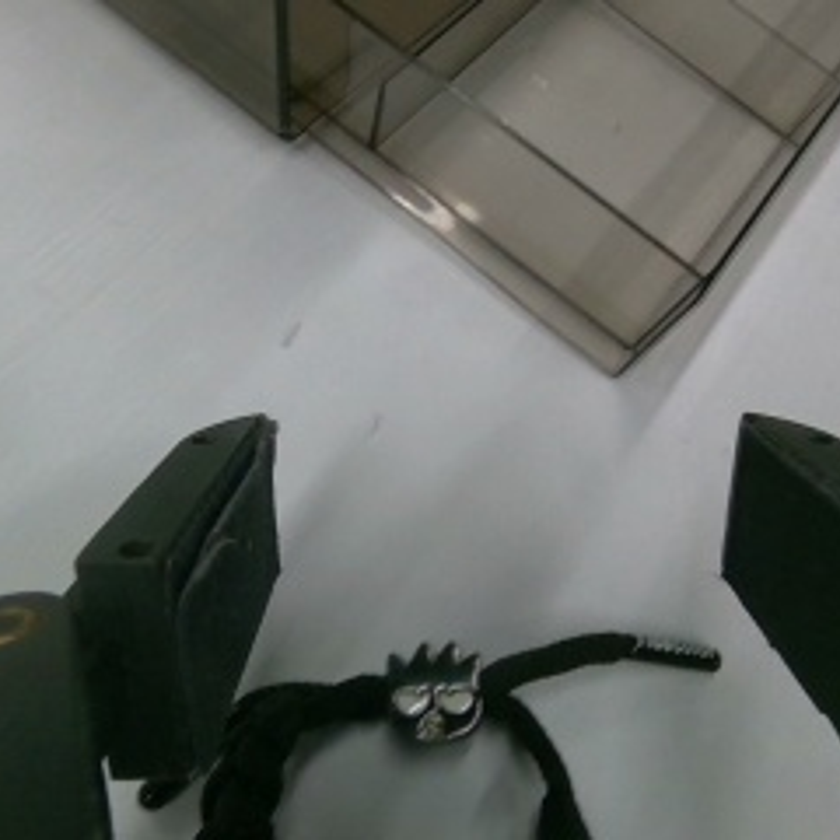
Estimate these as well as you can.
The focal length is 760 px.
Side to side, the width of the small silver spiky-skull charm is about 1.3 centimeters.
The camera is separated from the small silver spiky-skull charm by 11.1 centimeters.
